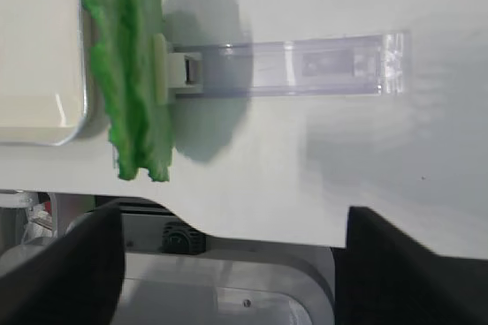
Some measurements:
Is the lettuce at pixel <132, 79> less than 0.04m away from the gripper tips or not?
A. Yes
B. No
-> B
